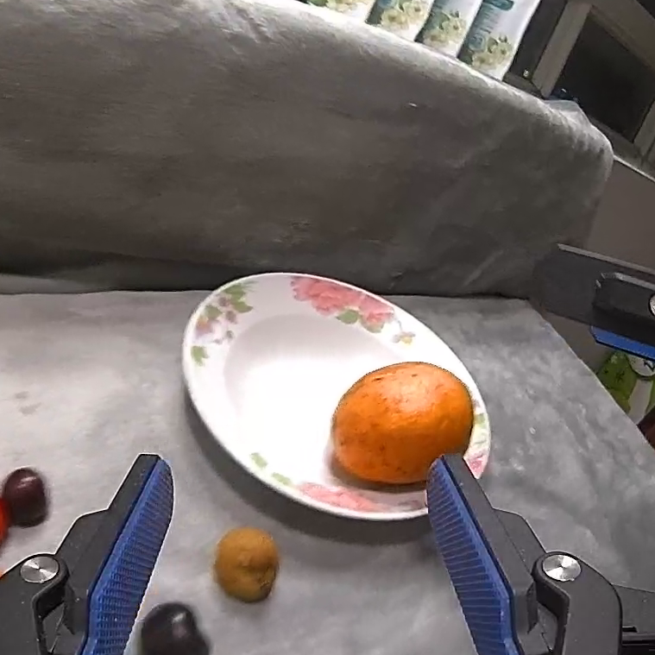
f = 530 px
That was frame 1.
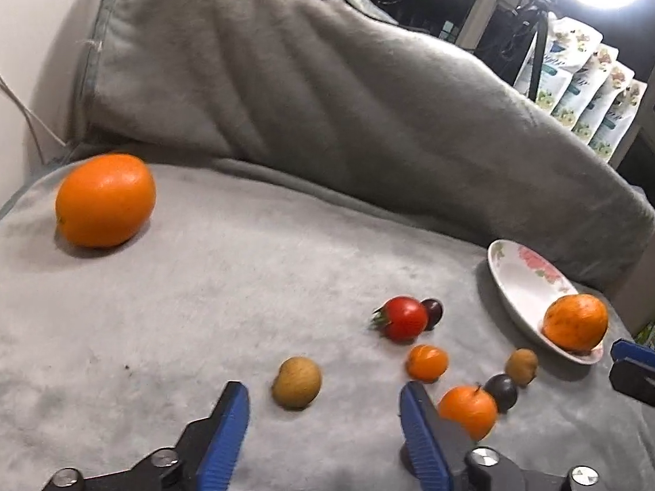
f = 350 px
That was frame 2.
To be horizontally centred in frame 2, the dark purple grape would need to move left.
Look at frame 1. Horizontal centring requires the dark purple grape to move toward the right.
